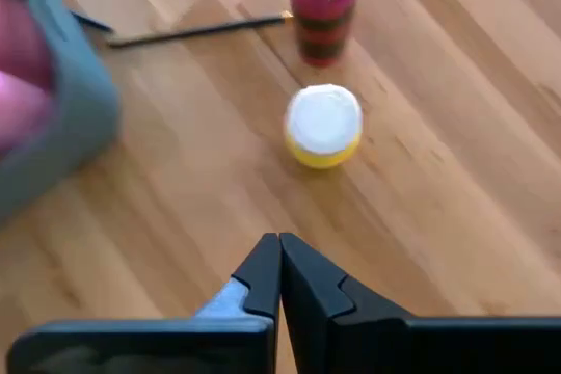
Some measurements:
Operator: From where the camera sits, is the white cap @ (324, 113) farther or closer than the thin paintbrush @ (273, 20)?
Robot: closer
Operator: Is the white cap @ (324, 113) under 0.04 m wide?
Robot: yes
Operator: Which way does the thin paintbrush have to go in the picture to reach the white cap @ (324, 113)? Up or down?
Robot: down
